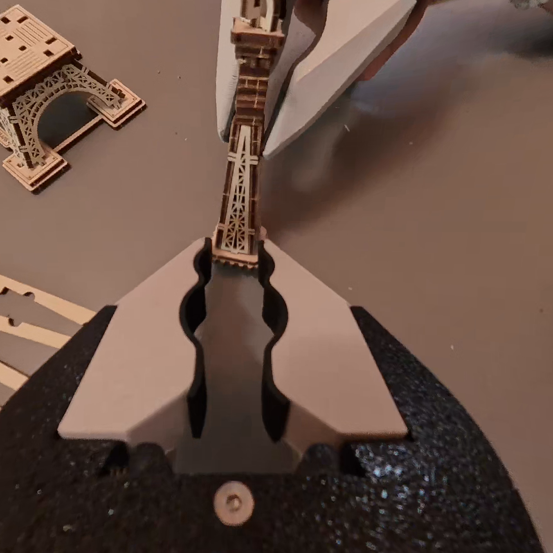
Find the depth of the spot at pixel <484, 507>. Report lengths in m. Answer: ~0.058 m
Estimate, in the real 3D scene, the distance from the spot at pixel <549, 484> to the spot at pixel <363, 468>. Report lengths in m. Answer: ~0.151 m
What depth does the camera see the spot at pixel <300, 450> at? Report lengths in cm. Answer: ~7.4 cm
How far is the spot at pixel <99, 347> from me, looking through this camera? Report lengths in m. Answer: ~0.077 m
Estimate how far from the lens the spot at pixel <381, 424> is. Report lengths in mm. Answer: ~68 mm
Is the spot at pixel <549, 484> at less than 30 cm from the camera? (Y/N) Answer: Y
